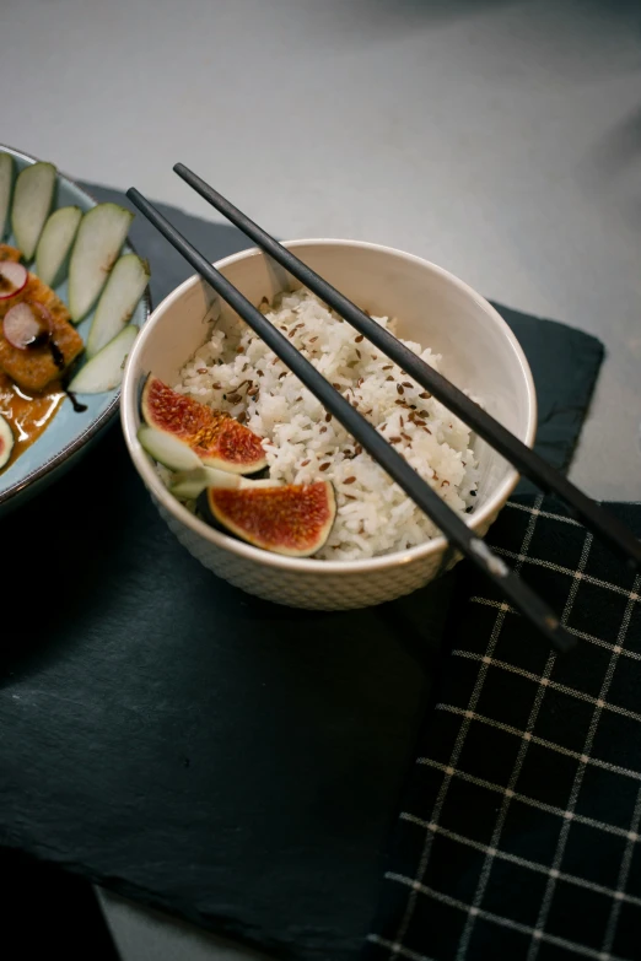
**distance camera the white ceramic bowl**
Maybe 46.0 cm.

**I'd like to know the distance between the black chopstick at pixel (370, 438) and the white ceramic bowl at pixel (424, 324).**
Looks like 9.7 cm.

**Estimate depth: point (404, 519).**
Estimated at 40.4 cm.

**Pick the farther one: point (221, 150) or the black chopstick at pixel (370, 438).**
It's point (221, 150).

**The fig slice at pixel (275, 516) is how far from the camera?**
40.2 cm, roughly.

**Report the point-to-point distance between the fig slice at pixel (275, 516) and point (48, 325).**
My estimate is 16.0 cm.

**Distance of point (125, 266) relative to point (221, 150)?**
It comes to 20.1 cm.

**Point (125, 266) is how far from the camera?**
Maybe 50.2 cm.

